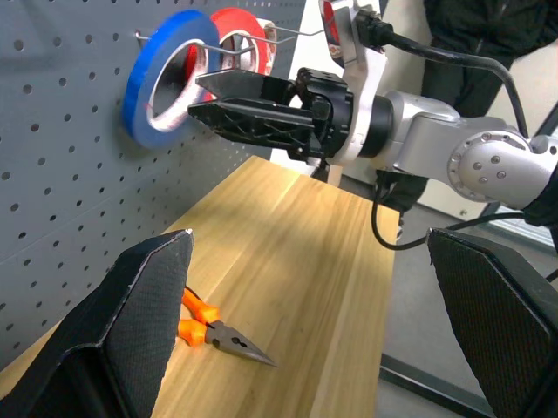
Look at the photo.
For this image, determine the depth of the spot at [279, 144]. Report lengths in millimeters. 239 mm
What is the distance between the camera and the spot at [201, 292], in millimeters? 343 mm
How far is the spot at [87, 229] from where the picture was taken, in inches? 11.2 in
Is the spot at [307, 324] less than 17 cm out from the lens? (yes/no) no
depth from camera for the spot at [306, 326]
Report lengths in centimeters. 33.9 cm
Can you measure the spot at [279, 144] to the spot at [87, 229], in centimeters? 17.9 cm
